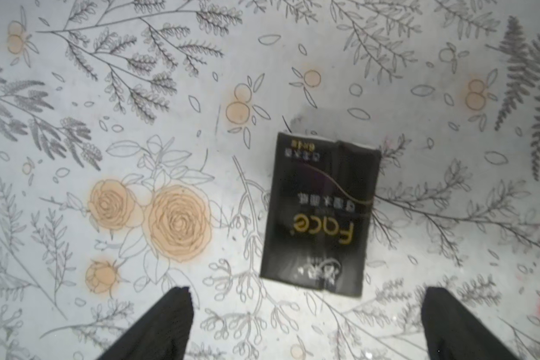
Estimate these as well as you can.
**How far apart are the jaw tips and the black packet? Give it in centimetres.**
3.6 centimetres.

